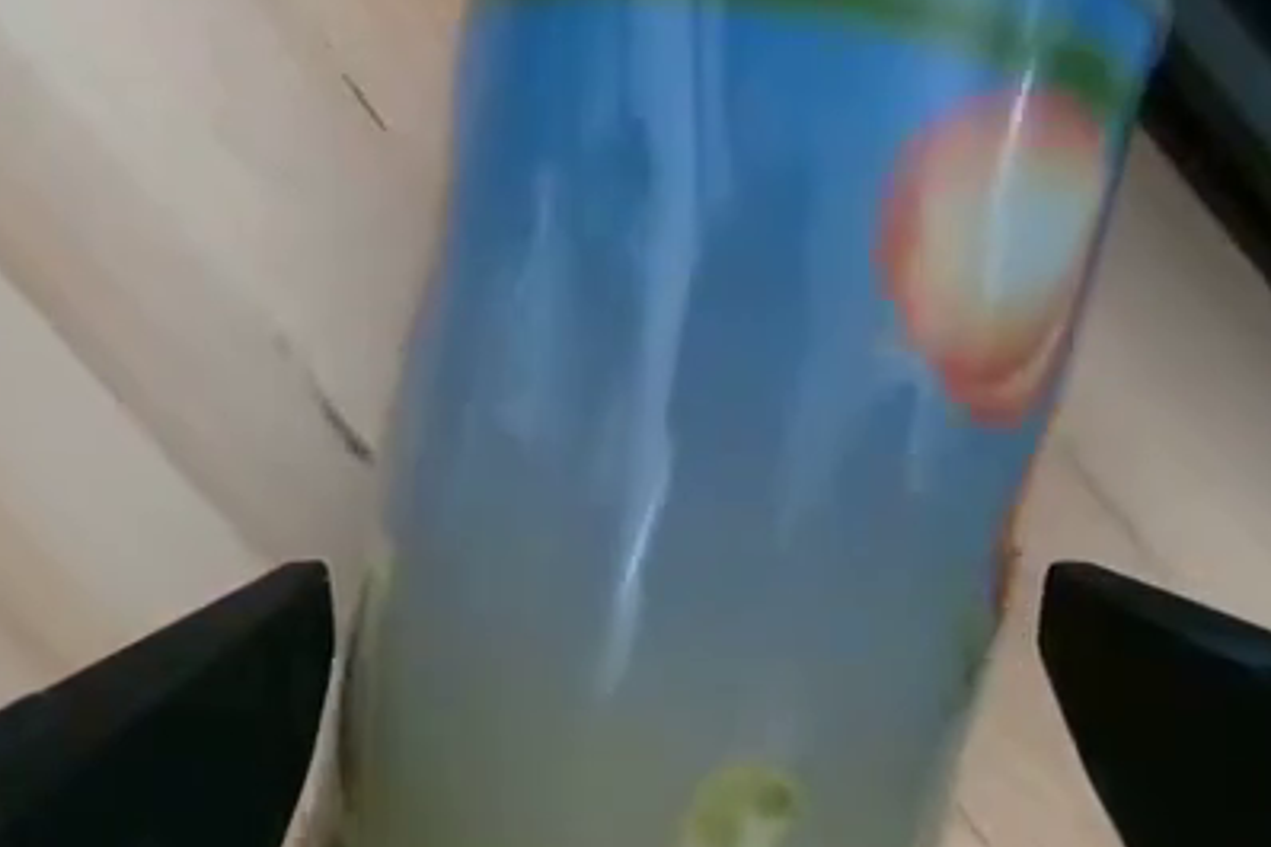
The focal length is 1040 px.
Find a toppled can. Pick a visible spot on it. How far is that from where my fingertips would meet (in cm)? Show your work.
Where the fingertips would meet: pixel (705, 600), depth ≈ 10.9 cm
Toppled can: pixel (726, 449), depth ≈ 7.7 cm
Ahead = object depth − fingertip depth = 7.7 − 10.9 = -3.2 cm
Right of the fingertips ≈ -0.2 cm
Down from the fingertips ≈ -1.7 cm
Total distance = √(ahead² + right² + down²) = √((-3.2)² + (-0.2)² + (-1.7)²) = 3.6 cm
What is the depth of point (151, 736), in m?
0.07
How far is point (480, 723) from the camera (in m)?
0.08
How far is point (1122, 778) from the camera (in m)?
0.09
